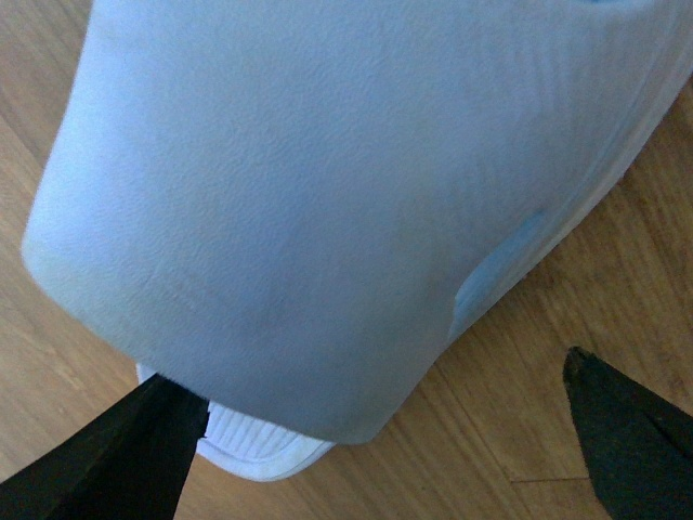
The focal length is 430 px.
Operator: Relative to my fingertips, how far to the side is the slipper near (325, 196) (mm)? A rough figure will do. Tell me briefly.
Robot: 12 millimetres to the left, roughly.
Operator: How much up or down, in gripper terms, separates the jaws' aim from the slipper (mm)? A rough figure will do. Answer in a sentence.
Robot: Go 48 millimetres up.
